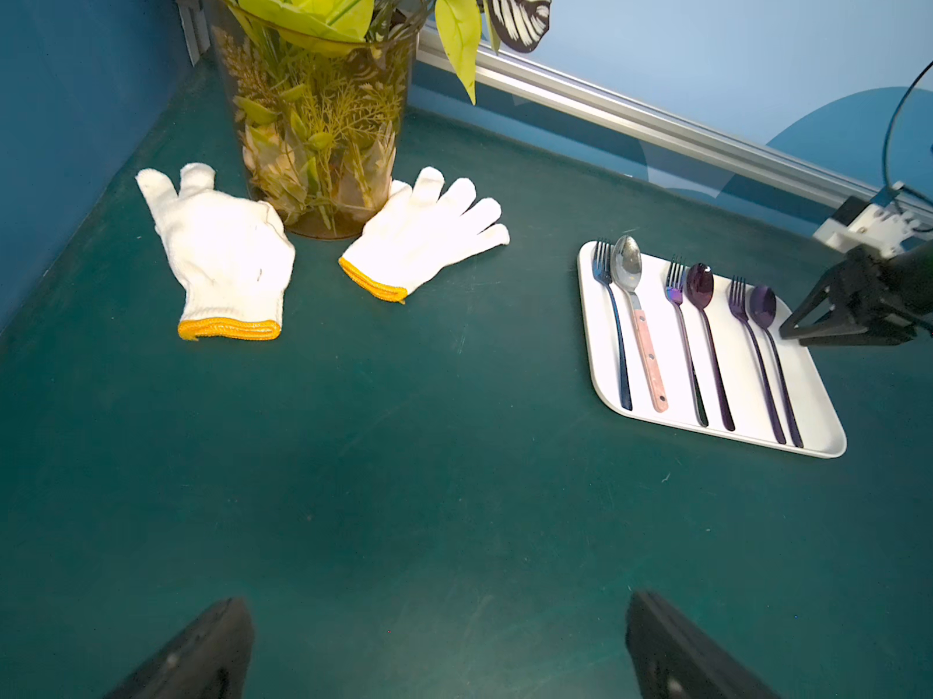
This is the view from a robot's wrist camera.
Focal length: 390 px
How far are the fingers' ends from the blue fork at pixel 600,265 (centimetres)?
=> 42.1
